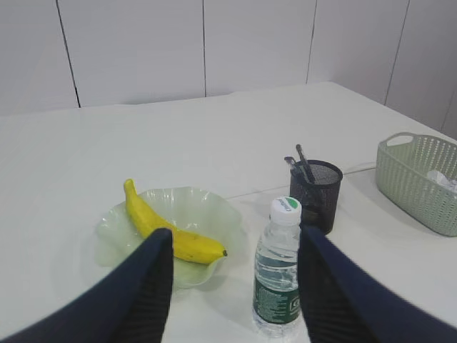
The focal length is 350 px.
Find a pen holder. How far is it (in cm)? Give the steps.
Position in the image: (318, 196)
Edges: (290, 190), (337, 200)
Size in the image = sqrt((337 - 290)^2 + (200 - 190)^2) = 48 px
Actual size ≈ 7.6 cm
Depth = focal length * actual size / size in the image = 350 * 7.6 / 48 = 55.4 cm
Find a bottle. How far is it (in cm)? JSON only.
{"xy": [276, 299], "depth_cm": 39.0}
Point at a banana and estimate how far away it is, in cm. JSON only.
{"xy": [193, 246], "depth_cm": 50.2}
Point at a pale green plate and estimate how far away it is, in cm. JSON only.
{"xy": [196, 210], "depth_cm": 59.7}
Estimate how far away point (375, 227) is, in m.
0.612
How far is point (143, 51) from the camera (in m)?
1.061
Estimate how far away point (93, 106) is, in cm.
109.0
